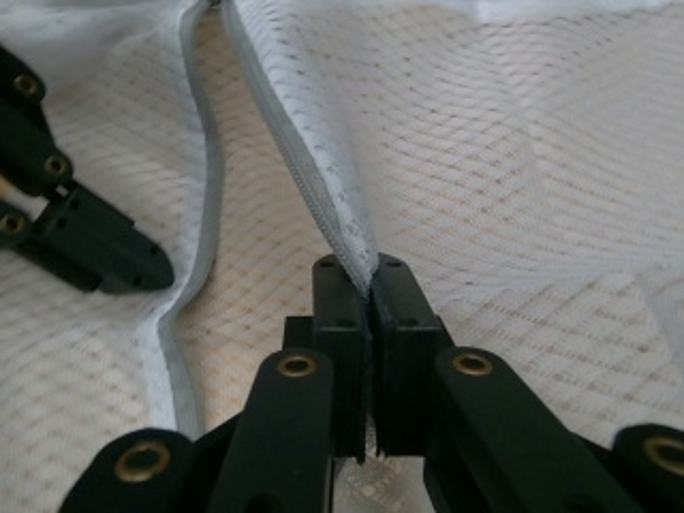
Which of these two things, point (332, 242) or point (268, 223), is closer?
point (332, 242)

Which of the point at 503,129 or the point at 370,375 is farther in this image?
the point at 503,129

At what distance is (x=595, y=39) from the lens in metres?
0.20

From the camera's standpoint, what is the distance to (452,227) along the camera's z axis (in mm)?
171

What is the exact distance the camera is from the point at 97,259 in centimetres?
12.0

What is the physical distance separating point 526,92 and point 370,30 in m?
0.07

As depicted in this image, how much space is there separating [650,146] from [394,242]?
0.11 m

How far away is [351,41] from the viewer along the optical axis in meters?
0.19

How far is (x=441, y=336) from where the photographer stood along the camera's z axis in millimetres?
78

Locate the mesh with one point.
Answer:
[561,140]

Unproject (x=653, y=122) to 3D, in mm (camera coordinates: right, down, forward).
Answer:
(124, -53, 191)

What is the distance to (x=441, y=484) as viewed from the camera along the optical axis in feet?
0.23

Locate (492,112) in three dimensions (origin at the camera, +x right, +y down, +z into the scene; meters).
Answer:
(0.059, -0.057, 0.186)

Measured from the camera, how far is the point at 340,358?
0.08m

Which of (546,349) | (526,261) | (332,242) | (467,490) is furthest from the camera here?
(526,261)

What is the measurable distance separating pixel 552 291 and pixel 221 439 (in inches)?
4.99

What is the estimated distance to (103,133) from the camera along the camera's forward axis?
7.08 inches

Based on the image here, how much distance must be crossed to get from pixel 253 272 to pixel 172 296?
0.03m
